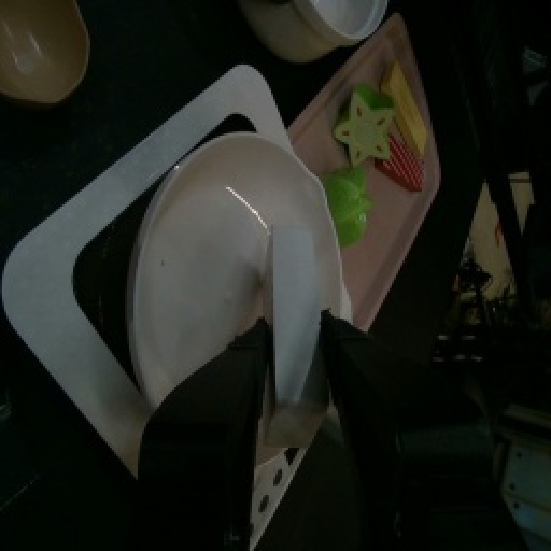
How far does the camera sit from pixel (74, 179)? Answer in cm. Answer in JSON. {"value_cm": 15.2}
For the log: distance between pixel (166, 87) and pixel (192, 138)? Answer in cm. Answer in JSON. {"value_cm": 3.3}
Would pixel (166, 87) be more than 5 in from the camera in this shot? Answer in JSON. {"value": true}
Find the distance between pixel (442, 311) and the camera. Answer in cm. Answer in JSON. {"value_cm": 40.7}
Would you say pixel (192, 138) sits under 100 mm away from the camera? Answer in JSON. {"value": false}
